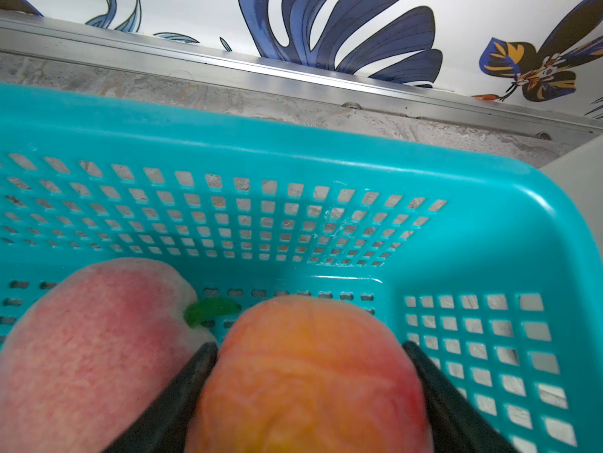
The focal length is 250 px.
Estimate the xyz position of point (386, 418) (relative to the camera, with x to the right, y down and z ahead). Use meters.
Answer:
(0.023, 0.048, 0.070)

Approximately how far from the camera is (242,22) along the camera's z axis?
214 millimetres

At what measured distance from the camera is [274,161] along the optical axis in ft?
0.277

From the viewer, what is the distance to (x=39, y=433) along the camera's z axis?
80mm

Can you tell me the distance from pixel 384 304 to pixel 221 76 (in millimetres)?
224

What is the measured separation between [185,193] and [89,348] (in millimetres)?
58

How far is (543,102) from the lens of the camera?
27.3 centimetres

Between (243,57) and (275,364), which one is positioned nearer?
(275,364)

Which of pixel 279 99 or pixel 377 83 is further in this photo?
pixel 377 83

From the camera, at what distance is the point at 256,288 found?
170 mm

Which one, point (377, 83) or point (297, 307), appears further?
point (377, 83)

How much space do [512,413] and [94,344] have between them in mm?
168

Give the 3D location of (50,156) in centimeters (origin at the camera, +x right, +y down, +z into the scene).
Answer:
(-8.4, -2.2, 8.6)

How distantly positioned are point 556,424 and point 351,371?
0.089 m

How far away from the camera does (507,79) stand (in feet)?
0.813

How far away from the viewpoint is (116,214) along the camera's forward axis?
0.117m

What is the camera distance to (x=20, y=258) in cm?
15.1
